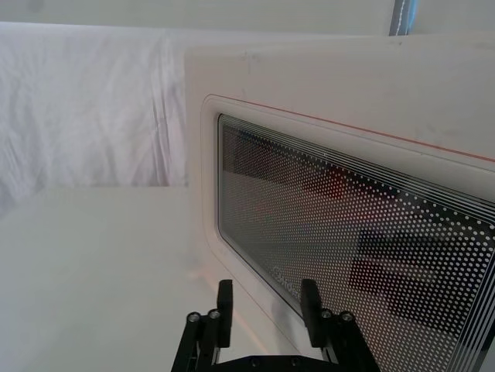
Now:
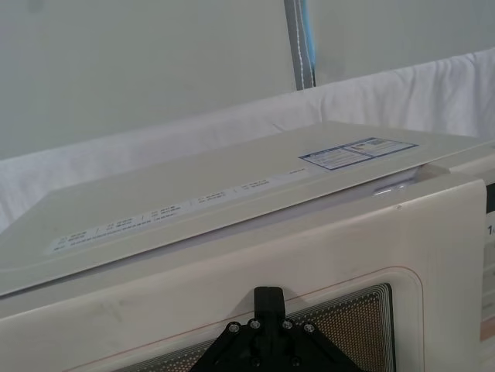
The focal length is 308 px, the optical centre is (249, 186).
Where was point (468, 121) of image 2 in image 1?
out of view
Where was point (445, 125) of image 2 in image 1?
out of view
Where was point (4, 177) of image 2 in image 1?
[165, 40]
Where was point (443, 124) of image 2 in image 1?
out of view
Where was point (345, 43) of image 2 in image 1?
[444, 15]
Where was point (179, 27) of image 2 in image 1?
out of view
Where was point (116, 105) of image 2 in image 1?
[235, 21]
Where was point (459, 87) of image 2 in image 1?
out of view
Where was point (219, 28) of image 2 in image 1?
out of view
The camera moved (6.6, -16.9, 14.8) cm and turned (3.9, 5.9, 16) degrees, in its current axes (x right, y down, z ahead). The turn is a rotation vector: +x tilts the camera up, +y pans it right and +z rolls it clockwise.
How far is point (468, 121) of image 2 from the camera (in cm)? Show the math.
In image 1: out of view, so can't triangulate
Depth ≈ 64.5 cm
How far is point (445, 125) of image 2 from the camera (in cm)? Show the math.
In image 1: out of view, so can't triangulate
Depth ≈ 63.2 cm
